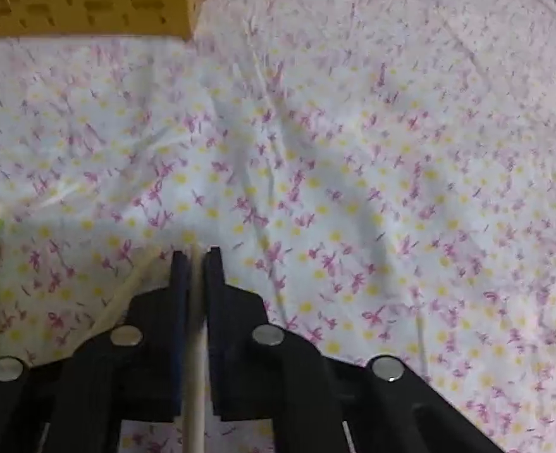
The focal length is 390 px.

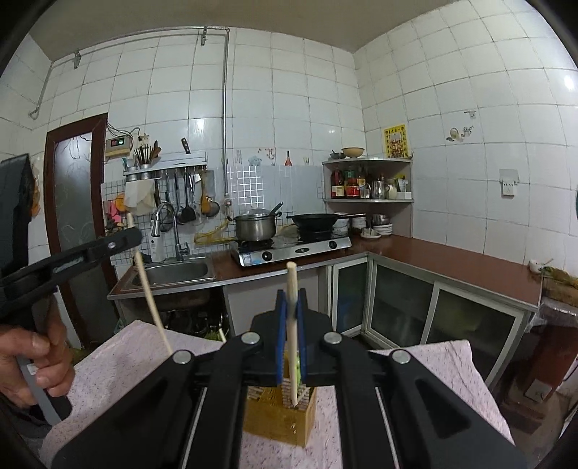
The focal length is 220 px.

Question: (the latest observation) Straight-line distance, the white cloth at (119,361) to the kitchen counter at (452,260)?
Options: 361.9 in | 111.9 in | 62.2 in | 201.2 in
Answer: 62.2 in

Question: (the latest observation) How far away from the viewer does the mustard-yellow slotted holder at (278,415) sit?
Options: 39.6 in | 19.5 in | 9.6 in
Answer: 9.6 in

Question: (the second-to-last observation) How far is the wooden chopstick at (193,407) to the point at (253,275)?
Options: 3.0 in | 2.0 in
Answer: 2.0 in

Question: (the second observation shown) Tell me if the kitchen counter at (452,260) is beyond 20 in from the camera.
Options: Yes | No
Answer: Yes

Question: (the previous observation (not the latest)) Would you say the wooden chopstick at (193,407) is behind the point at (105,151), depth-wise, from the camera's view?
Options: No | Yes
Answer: No

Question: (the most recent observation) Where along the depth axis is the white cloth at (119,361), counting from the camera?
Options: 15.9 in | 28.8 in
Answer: 15.9 in

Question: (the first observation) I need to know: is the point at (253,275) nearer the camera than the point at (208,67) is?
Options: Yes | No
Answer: Yes

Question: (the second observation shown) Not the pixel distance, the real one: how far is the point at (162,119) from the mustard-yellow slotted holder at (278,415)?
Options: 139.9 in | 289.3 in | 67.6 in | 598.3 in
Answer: 67.6 in

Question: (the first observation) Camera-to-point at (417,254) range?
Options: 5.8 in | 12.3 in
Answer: 5.8 in

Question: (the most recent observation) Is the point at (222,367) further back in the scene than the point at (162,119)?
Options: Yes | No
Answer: No

